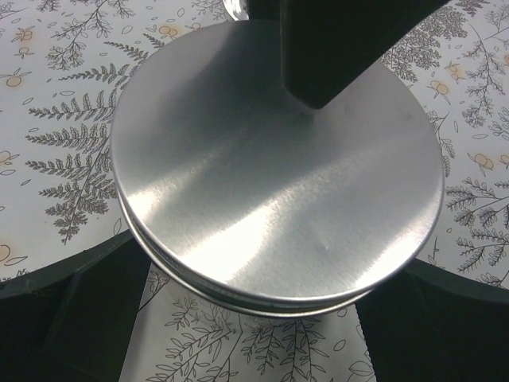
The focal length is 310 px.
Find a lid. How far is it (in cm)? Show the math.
Location: (270, 167)
Opposite edges: (114, 114), (430, 231)
Apparent span = √((430 - 114)² + (231 - 114)²) = 337 px
Physical span ≈ 7.8 cm
Distance = focal length × physical span / apparent span = 310 × 7.8 / 337 = 7.2 cm
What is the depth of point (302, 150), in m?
0.074
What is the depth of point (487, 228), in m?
0.192
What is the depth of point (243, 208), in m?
0.067
